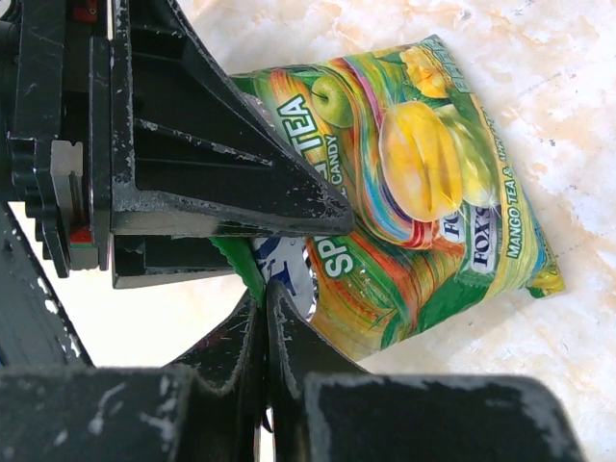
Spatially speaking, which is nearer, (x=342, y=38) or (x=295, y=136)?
(x=295, y=136)

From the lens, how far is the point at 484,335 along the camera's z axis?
0.649 ft

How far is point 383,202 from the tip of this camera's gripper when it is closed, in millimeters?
54

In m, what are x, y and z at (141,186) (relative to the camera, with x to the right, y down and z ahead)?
(-0.046, -0.012, 0.111)

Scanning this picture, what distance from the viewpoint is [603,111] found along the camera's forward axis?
194 mm

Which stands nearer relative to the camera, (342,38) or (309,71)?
(309,71)

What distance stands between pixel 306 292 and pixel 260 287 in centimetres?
1.9

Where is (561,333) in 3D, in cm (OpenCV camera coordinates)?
(11.1, 4.5, 19.0)

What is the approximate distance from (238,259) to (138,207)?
0.139ft

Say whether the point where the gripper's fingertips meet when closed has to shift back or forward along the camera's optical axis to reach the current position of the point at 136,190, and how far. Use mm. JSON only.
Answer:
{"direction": "back", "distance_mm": 49}

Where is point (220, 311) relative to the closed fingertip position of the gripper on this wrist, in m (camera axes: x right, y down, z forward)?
(-0.035, 0.024, 0.086)

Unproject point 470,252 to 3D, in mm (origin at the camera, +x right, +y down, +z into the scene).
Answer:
(64, 9, 168)

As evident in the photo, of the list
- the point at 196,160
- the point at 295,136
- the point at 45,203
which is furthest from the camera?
the point at 295,136

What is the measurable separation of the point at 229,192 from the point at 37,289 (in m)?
0.223

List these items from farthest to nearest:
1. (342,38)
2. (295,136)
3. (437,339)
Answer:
(342,38)
(437,339)
(295,136)

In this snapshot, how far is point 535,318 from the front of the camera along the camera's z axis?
7.60 inches

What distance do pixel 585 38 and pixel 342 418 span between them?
0.760ft

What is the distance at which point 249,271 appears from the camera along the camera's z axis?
0.135 m

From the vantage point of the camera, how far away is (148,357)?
0.243 m

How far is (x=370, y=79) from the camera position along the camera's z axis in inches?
6.77

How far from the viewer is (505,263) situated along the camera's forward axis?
173 mm

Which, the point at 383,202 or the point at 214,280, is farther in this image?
the point at 214,280

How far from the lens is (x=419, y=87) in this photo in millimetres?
179

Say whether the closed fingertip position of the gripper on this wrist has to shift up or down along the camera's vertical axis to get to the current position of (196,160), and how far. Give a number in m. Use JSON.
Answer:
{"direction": "up", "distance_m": 0.043}

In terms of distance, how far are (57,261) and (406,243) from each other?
121mm

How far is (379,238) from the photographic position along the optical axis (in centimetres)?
15.7

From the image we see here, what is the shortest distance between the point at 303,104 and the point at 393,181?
45 mm
